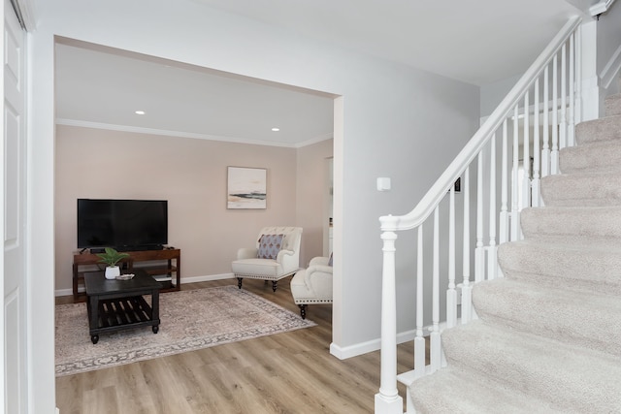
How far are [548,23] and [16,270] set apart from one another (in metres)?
3.39

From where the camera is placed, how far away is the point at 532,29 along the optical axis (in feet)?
8.73

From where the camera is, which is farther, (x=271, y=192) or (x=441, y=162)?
(x=271, y=192)

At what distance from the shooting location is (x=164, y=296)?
16.5 ft

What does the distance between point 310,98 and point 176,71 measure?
4.67 feet

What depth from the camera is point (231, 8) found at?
94.5 inches

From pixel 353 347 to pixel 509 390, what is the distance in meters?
1.58

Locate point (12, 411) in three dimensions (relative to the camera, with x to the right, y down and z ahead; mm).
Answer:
(-1127, 773, 1431)

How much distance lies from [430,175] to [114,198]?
4.40 meters

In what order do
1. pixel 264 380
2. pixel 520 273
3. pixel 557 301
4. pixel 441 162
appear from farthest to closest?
pixel 441 162 > pixel 264 380 > pixel 520 273 > pixel 557 301

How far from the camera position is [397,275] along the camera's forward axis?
3191 millimetres

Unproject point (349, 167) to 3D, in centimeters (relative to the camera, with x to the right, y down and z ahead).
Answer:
(31, -31, 295)

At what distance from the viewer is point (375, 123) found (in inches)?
122

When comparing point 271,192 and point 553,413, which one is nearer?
point 553,413

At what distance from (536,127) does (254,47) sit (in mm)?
1862

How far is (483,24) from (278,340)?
293cm

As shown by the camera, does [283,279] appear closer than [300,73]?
No

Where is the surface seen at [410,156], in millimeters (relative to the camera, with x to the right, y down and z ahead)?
(880, -442, 3318)

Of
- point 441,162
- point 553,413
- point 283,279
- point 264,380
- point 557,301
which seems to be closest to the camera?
point 553,413

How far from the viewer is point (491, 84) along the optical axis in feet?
12.2

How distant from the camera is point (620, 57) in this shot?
112 inches

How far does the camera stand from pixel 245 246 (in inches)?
258

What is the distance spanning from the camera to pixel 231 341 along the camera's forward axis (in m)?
3.32
